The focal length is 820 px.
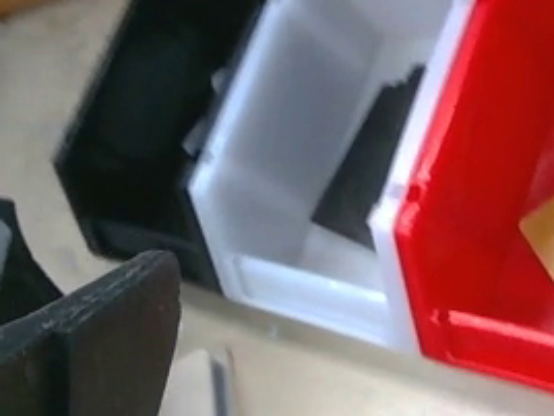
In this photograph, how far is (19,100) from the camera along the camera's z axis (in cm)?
70.1

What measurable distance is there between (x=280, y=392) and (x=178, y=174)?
17.1cm

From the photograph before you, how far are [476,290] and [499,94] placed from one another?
0.084 metres

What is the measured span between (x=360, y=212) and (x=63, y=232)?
259 millimetres

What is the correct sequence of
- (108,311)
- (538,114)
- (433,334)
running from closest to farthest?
(108,311) → (433,334) → (538,114)

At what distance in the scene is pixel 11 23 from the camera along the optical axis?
761 mm

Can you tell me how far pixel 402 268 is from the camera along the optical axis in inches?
12.47

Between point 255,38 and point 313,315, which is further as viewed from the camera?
point 255,38

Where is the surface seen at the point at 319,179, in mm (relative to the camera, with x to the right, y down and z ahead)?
(23, -15, 432)

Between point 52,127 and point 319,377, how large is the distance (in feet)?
1.119

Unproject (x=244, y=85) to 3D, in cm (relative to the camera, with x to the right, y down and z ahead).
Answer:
(-1.4, -5.9, 39.9)

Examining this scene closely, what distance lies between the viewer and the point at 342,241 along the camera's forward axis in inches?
16.42

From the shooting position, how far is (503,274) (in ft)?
1.156

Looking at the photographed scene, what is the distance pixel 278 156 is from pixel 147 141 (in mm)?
127

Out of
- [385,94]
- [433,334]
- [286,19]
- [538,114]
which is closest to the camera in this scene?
[433,334]

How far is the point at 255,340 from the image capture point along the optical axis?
0.442 metres

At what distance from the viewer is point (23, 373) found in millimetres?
100

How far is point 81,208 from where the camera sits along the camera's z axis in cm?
48.8

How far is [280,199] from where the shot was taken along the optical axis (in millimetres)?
418

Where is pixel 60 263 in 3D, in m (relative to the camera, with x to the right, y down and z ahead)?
(-0.142, 0.037, 0.578)

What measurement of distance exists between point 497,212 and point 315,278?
0.287 feet

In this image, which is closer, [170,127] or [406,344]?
[406,344]

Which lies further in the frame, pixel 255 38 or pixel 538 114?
pixel 255 38
